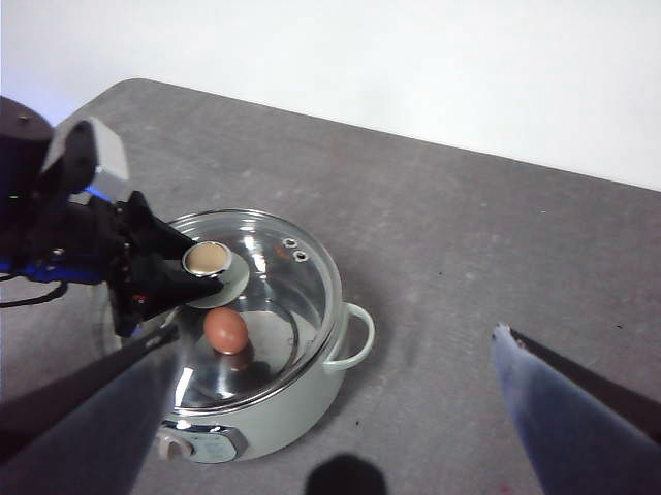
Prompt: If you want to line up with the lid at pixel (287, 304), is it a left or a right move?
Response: left

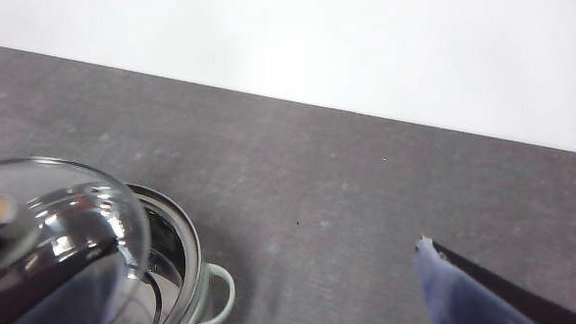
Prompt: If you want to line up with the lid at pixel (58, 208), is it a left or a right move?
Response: left

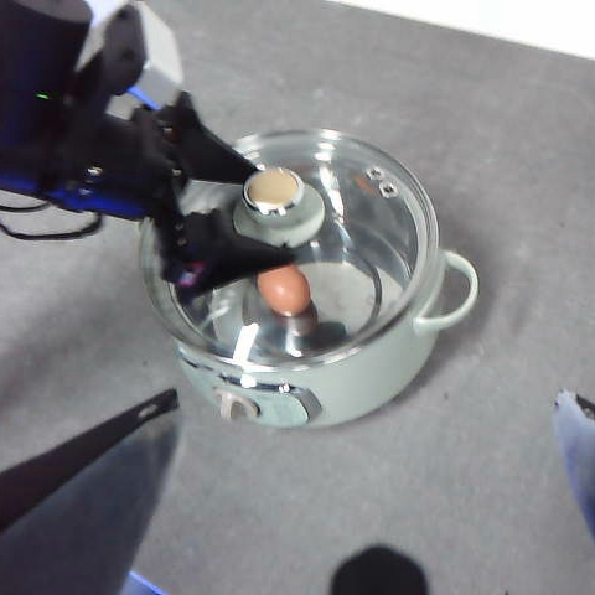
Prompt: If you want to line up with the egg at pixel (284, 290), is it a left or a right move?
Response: left

